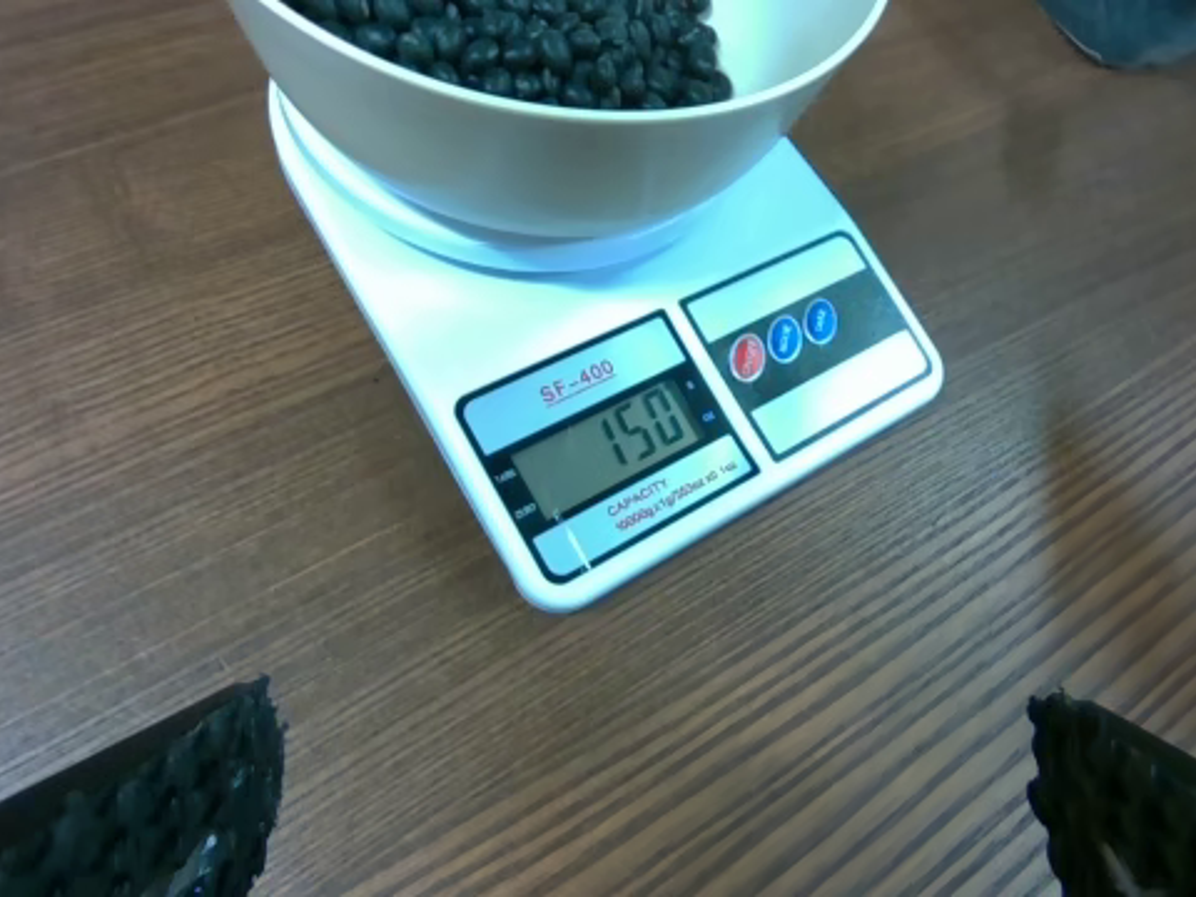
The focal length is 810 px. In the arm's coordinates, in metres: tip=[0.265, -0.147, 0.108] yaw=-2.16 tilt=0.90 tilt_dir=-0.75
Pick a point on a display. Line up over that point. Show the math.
Display: pixel (591, 457)
Going straight down, the gripper lands at: (575, 779)
Error right in the image ≈ -0.001 m
Error up in the image ≈ 0.080 m
Image right, in the arm's axes = (cos(yaw), sin(yaw)) = (cos(-2.16), sin(-2.16)) = (-0.556, -0.831)
Image up, in the arm's axes = (-sin(yaw), cos(yaw)) = (0.831, -0.556)
Move = error right · image right + error up · image up = -0.001 · (-0.556, -0.831) + 0.080 · (0.831, -0.556) = (0.067, -0.044) m
Target = tip + move = (0.265, -0.147) + (0.067, -0.044) = (0.332, -0.191) m
Distance to move = √(0.067² + (-0.044)²) = 0.080 m
Lined up before moving (within 0.02 m)? 0.080 ≥ 0.02, so no
